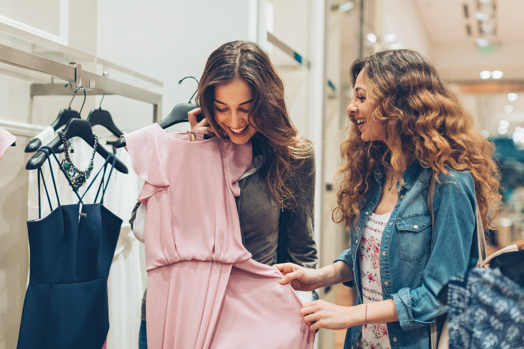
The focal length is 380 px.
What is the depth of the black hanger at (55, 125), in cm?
143.0
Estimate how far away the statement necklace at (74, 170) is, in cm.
133.7
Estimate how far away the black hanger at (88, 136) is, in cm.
134.5
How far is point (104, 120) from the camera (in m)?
1.557
